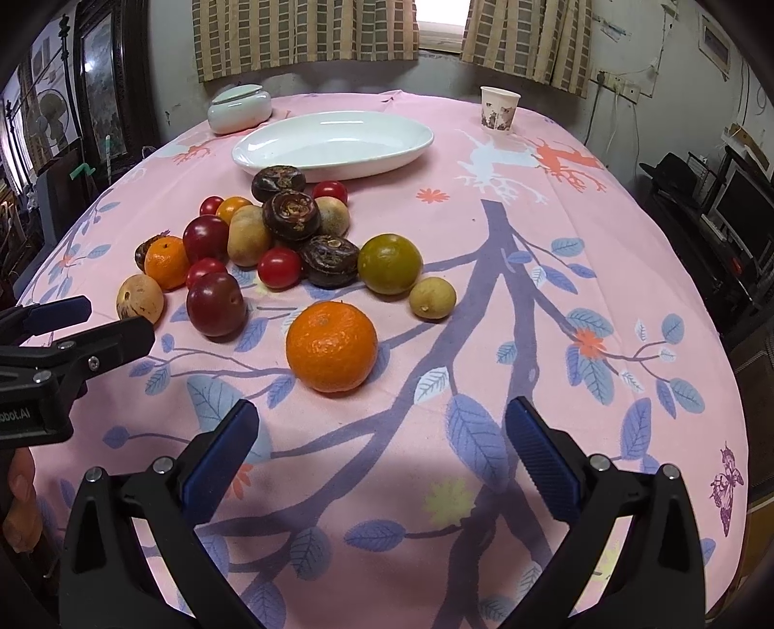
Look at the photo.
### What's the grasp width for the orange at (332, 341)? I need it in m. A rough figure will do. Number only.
0.04

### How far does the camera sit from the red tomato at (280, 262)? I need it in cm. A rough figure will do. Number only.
19

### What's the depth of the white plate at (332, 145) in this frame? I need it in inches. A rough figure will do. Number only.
14

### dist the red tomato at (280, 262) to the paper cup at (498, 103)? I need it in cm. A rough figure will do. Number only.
46

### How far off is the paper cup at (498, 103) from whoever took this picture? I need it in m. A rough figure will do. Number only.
0.38

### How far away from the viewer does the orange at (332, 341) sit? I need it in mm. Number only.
131

